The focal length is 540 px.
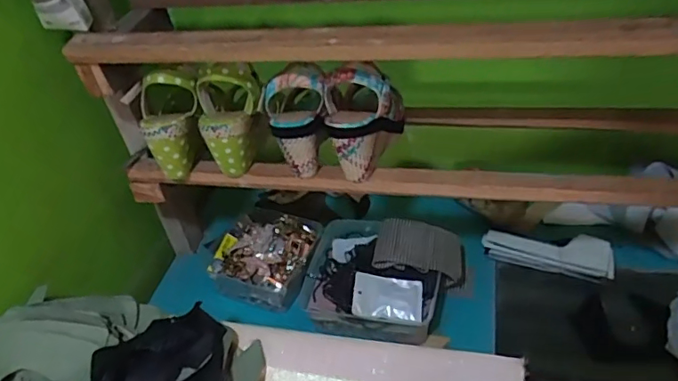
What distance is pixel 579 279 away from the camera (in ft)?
2.739

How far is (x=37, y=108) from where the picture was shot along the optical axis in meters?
0.753

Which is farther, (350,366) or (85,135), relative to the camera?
(85,135)

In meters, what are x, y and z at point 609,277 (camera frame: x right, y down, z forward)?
(0.411, 0.132, 0.823)

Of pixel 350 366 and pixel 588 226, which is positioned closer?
pixel 350 366

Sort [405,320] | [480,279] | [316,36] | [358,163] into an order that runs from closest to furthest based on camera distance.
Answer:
[316,36] → [358,163] → [405,320] → [480,279]

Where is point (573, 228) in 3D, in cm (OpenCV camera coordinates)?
(40.9, 6.6, 94.2)

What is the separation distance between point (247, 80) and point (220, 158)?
11.0cm

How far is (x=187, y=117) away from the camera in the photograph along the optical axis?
0.729 metres

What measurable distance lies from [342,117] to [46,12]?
1.277 ft

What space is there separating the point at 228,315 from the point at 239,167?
11.46 inches

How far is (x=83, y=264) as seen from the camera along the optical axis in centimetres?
84.4

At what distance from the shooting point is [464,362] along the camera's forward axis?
60.0 centimetres

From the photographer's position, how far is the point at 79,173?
2.699 feet

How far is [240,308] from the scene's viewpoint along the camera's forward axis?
0.873m

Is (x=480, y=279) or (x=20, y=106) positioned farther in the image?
(x=480, y=279)

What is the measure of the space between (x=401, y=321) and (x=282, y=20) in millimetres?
548

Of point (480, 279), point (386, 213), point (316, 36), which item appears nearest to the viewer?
point (316, 36)

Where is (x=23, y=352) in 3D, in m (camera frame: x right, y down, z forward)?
(-0.355, 0.183, 0.609)

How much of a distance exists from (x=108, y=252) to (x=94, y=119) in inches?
8.51

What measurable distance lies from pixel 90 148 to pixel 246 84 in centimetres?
30.5

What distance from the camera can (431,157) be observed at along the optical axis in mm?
1058

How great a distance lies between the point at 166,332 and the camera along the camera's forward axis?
0.615m
